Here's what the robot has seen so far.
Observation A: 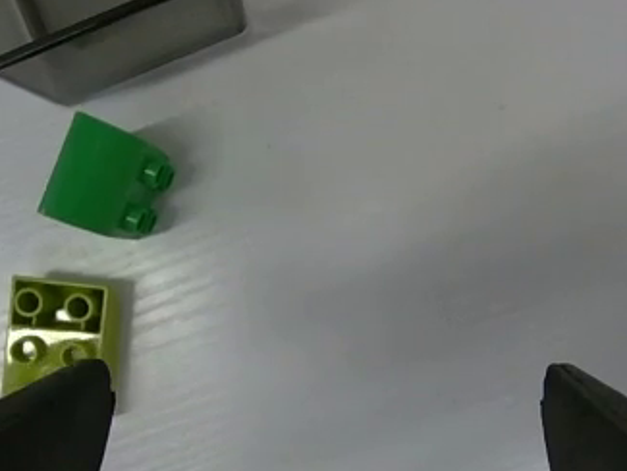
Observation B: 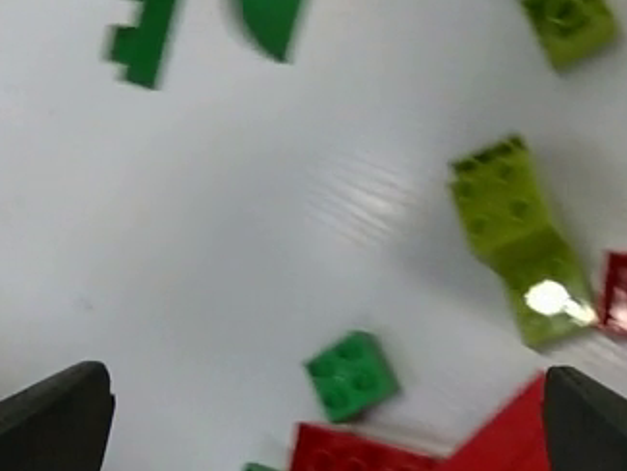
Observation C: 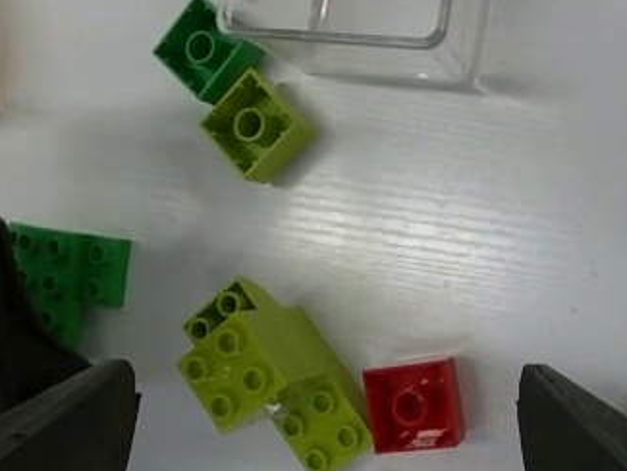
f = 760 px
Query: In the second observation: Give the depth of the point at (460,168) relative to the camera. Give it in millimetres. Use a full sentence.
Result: The z-distance from the camera to the point at (460,168) is 313mm.
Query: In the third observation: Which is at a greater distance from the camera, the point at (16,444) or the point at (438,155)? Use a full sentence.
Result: When the point at (16,444) and the point at (438,155) are compared by camera distance, the farther is the point at (438,155).
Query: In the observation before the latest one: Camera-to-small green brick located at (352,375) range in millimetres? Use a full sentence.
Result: The small green brick located at (352,375) lies at roughly 335mm from the camera.
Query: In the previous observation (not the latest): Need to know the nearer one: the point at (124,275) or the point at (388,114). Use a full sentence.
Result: Depth-wise, of the point at (124,275) and the point at (388,114), the nearer is the point at (388,114).
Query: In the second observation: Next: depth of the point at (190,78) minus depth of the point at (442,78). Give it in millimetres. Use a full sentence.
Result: The camera's distance to the point at (190,78) is greater than its distance to the point at (442,78) by 78mm.
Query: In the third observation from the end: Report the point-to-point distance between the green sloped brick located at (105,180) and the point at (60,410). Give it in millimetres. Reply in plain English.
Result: Straight-line distance, the green sloped brick located at (105,180) to the point at (60,410): 111mm.
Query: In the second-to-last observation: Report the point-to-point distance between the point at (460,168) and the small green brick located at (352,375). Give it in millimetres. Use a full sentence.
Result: The Euclidean distance from the point at (460,168) to the small green brick located at (352,375) measures 102mm.
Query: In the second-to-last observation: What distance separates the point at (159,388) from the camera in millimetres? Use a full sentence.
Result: The depth at the point at (159,388) is 408mm.
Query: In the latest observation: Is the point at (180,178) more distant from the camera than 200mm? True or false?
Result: true
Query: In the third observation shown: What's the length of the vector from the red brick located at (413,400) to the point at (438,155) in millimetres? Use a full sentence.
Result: A string stretched from the red brick located at (413,400) to the point at (438,155) would measure 95mm.
